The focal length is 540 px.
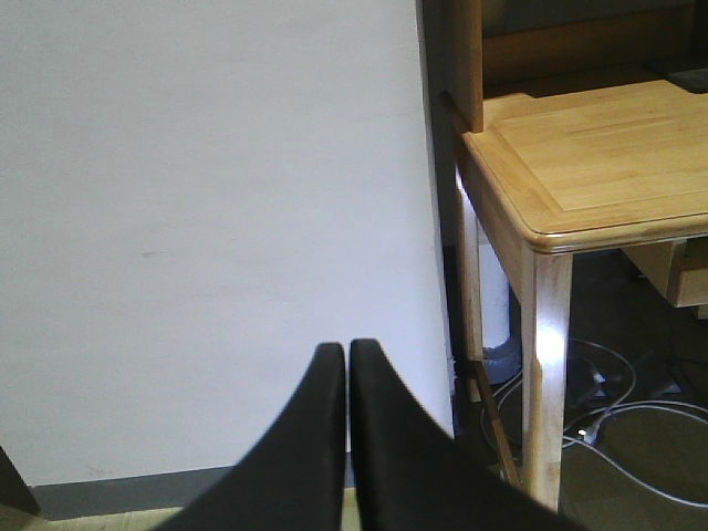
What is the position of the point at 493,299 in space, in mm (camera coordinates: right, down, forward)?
(340, 129, 1233)

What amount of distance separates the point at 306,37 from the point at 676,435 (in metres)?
1.102

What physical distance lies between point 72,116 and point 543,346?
67.6cm

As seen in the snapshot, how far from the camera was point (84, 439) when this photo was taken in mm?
1083

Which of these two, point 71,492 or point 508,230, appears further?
point 71,492

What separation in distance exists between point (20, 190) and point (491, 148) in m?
0.677

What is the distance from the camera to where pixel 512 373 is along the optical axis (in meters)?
1.313

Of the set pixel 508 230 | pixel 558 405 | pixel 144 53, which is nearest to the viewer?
pixel 508 230

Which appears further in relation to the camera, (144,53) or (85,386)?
(85,386)

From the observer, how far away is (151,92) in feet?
2.434

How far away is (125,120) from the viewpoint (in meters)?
0.761

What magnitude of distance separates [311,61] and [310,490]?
0.712 metres

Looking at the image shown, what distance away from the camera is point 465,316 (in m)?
1.214

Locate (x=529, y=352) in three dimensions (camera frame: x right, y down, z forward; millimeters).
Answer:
(214, 127, 631)

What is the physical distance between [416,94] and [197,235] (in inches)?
15.43

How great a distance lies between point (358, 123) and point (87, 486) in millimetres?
967

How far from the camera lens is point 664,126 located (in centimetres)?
68.9

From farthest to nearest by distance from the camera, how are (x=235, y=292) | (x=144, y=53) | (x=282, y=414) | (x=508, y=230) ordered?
(x=235, y=292) > (x=144, y=53) > (x=508, y=230) > (x=282, y=414)

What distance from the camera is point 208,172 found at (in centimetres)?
80.1

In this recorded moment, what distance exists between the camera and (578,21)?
920 millimetres

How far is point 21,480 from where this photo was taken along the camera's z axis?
117.3cm

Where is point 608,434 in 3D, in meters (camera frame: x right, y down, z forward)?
(0.573, 0.415, 1.192)

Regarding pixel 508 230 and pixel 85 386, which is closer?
pixel 508 230
